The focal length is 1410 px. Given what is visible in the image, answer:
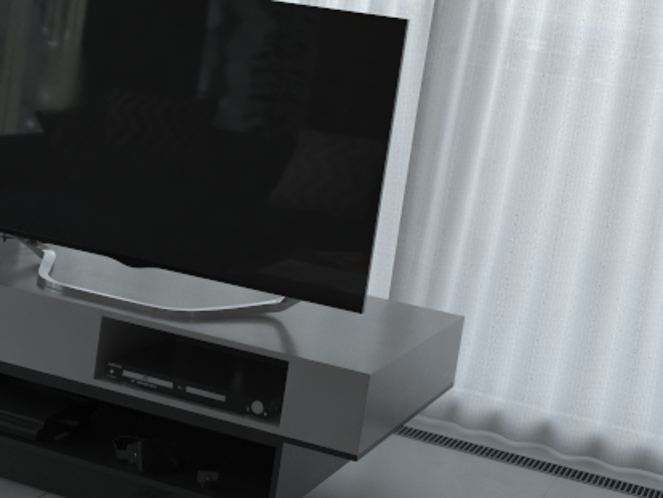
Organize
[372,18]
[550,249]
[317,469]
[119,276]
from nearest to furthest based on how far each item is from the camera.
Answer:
[372,18] < [317,469] < [119,276] < [550,249]

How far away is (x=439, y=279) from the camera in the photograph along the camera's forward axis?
468 cm

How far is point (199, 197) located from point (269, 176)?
196 mm

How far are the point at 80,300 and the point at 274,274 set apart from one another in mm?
477

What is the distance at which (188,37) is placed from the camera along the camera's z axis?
11.3 ft

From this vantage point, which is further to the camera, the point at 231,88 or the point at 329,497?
the point at 329,497

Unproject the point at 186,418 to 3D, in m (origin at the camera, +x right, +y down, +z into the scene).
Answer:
(-0.34, 0.40, 3.33)

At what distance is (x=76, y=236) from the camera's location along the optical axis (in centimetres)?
361

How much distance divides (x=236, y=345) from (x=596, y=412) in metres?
1.71

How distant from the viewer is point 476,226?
15.1 ft

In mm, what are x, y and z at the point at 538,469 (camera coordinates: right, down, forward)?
(626, 668, 4410)

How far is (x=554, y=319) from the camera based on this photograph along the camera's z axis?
4.59 m

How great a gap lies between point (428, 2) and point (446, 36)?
0.14 metres

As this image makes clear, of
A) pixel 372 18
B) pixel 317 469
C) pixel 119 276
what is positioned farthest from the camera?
pixel 119 276

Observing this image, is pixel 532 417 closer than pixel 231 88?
No

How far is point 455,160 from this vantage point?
4576mm

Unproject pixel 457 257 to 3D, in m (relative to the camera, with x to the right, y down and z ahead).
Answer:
(0.41, 0.02, 4.69)

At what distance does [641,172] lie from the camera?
4.47m

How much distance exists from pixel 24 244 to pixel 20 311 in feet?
1.31

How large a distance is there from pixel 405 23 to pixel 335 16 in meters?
0.17

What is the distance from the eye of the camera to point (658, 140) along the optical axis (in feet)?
14.5

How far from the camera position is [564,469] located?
4491mm

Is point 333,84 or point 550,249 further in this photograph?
point 550,249
